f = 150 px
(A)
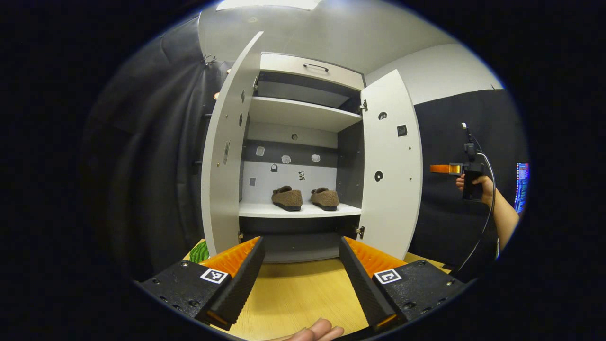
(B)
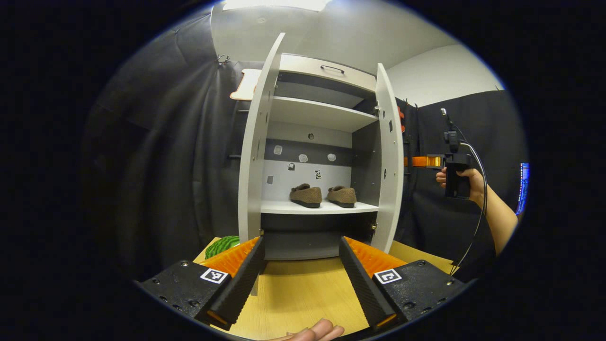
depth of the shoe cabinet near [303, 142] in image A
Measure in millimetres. 770
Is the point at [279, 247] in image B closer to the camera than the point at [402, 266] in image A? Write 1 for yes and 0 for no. 0
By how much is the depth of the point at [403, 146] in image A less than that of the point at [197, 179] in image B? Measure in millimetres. 296
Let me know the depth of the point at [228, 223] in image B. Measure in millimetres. 774
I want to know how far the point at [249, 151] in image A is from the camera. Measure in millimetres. 700
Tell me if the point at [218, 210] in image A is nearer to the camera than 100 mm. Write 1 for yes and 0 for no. 0
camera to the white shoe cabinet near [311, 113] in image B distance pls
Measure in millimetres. 623
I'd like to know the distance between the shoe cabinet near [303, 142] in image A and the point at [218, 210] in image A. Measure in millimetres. 620
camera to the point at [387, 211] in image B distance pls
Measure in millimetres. 445
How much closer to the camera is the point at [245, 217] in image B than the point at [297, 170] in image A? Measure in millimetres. 555
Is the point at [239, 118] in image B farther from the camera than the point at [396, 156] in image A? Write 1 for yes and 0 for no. 1
